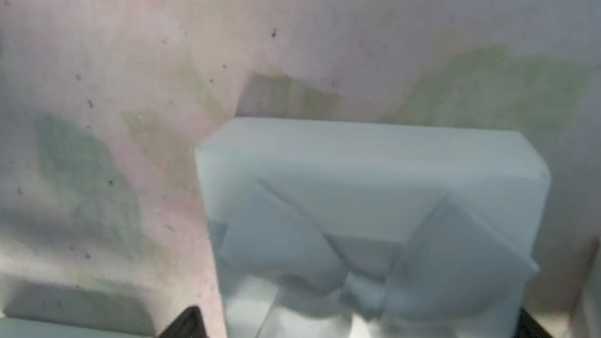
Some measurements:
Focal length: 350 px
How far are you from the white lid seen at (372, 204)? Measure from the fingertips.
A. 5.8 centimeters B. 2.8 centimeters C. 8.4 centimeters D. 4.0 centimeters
D
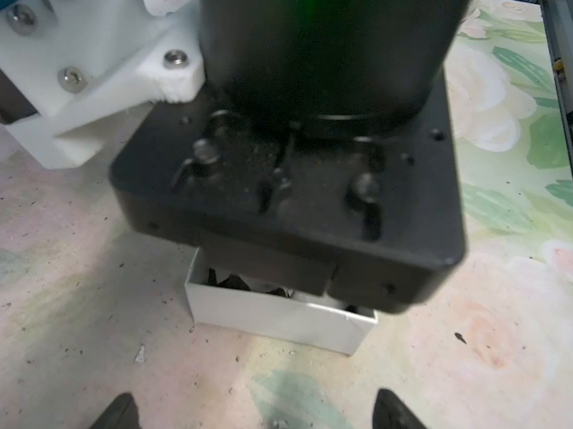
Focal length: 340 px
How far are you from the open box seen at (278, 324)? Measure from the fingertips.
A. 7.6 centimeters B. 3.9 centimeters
B
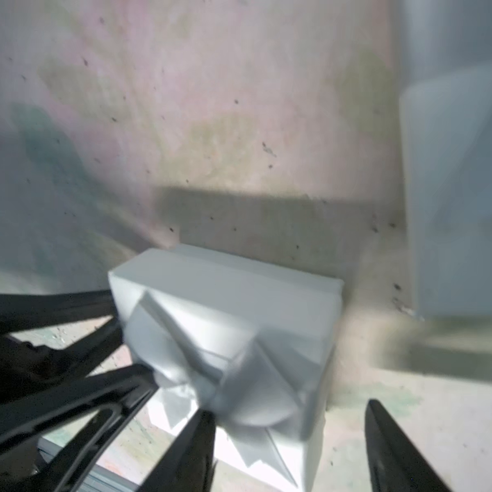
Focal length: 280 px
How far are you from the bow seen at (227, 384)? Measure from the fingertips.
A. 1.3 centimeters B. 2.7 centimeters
B
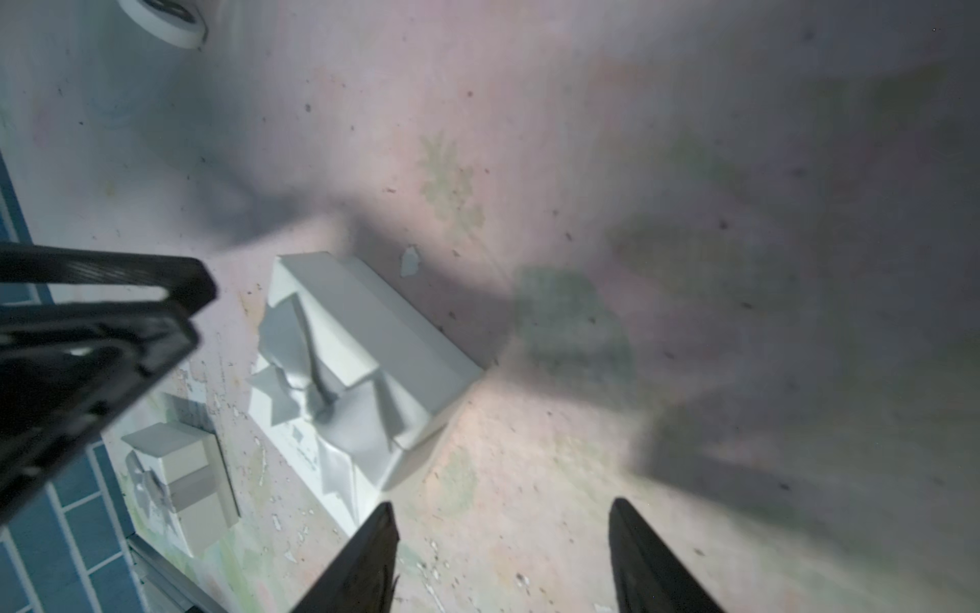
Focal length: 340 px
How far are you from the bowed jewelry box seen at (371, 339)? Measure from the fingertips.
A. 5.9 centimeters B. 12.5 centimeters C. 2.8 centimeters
A
